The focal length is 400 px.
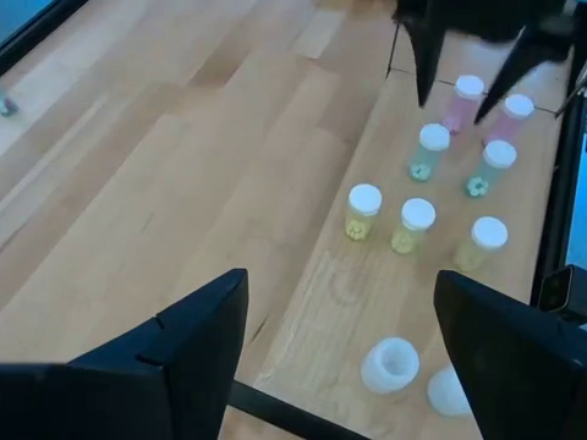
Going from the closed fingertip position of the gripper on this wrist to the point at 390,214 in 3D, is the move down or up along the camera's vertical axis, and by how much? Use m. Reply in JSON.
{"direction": "up", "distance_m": 0.025}

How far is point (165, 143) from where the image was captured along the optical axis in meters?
0.494

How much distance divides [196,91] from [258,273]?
27.7 centimetres

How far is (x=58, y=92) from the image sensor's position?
21.25 inches

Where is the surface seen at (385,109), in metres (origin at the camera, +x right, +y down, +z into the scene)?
(0.107, -0.127, 0.453)

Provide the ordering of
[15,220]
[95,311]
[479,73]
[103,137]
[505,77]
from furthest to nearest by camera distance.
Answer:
[479,73], [103,137], [15,220], [95,311], [505,77]

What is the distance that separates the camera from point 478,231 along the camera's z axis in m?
0.307

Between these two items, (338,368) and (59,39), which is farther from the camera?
(59,39)

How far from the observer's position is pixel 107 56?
572 millimetres

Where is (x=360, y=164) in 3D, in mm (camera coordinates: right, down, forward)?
(71, -59, 418)

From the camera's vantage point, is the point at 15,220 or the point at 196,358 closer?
the point at 196,358

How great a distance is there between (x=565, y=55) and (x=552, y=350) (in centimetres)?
24.5

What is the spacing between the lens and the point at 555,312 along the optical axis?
339 millimetres

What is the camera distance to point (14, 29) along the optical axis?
22.93 inches

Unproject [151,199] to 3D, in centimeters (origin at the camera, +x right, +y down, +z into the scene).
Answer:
(-16.2, -2.3, 45.5)

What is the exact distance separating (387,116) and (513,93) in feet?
0.694

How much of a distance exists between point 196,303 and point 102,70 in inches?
22.87

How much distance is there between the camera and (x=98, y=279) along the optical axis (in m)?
0.410

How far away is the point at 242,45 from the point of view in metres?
0.578

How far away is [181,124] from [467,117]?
0.341 meters

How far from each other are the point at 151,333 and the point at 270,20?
626 millimetres

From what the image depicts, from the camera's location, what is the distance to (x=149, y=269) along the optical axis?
1.358ft

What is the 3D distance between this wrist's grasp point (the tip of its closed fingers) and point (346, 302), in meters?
0.246

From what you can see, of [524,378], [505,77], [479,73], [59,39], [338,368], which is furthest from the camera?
[59,39]

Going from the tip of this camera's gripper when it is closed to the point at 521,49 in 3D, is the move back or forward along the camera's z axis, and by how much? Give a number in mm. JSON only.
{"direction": "forward", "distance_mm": 132}

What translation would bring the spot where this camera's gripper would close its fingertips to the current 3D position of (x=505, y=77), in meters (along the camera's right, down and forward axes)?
(0.129, -0.116, 0.152)

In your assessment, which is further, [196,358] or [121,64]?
[121,64]
